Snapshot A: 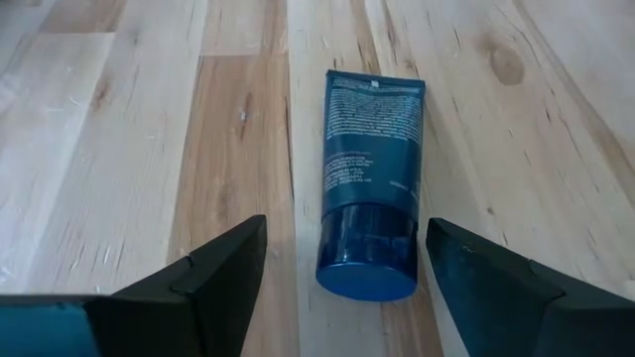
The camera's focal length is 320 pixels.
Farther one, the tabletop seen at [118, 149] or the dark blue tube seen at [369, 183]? The tabletop
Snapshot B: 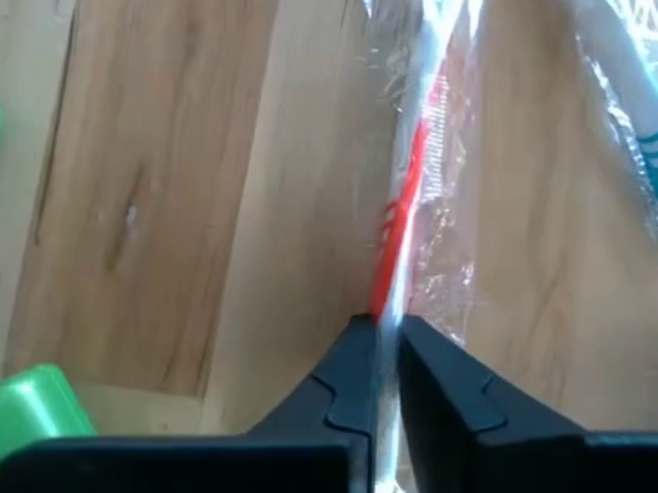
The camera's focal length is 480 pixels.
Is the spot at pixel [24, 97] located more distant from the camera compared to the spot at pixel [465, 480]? Yep
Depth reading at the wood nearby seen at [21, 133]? 0.105 m
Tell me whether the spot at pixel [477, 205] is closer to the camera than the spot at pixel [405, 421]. Nope
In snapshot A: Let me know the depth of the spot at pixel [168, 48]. 0.158 m
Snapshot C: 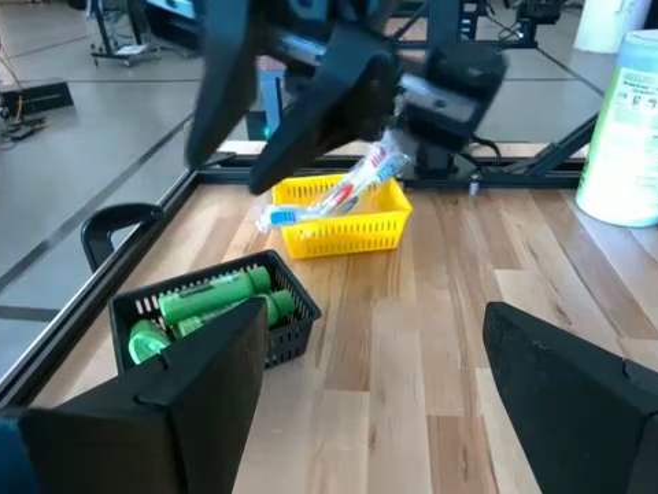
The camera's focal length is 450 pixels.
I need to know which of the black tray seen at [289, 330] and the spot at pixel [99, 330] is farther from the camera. The spot at pixel [99, 330]
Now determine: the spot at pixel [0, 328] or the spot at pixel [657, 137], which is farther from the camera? The spot at pixel [0, 328]
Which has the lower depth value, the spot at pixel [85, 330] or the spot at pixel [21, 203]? The spot at pixel [85, 330]
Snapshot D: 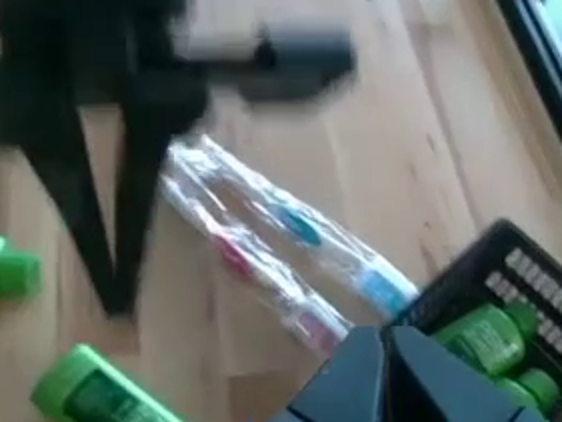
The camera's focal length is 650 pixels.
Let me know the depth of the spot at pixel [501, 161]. 0.465 m
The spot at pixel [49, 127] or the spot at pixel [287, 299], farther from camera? The spot at pixel [287, 299]
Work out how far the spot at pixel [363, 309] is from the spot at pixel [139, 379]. 0.134 m
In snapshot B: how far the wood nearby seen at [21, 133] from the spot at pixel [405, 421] 0.101 m
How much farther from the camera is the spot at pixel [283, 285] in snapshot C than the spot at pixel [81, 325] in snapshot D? 0.057 m
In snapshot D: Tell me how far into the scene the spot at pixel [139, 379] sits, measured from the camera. 0.348 m
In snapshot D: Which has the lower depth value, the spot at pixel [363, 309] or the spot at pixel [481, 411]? The spot at pixel [481, 411]
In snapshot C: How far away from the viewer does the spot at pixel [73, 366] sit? 0.397 m
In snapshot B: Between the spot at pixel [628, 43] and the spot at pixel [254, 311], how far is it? 0.113 m
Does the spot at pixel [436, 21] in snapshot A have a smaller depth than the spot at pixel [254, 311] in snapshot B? Nope
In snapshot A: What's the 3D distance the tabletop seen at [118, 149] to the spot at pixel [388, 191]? 0.108 m
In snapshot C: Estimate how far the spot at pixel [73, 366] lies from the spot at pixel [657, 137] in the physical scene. 0.645 m
